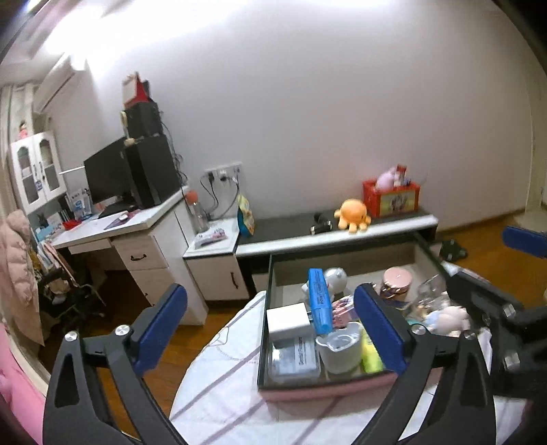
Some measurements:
farther from camera: the surface at <201, 258> or the blue POINT LINER case near <320, 300>? Answer: The surface at <201, 258>.
farther from camera: the white cube near <290, 322> or the surface at <177, 63>? Answer: The surface at <177, 63>.
farther from camera: the surface at <376, 366> or the surface at <295, 154>? Answer: The surface at <295, 154>.
farther from camera: the surface at <428, 153> or the dark-rimmed box near <265, 329>? Answer: The surface at <428, 153>.
farther from camera: the surface at <288, 299> or the surface at <303, 388>? Answer: The surface at <288, 299>.
What is the direct line distance between the blue POINT LINER case near <320, 300> and the white cube near <290, 322>? Answer: 1.8 inches.
